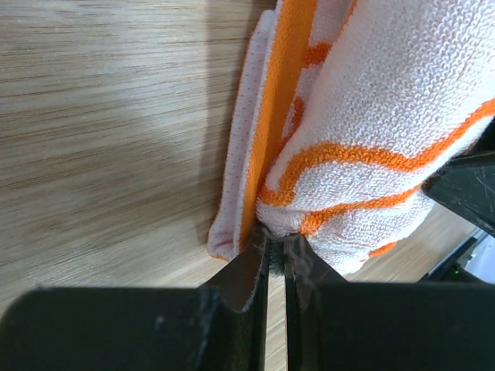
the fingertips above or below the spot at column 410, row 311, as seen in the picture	above
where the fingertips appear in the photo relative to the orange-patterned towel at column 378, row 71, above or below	below
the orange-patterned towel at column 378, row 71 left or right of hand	right
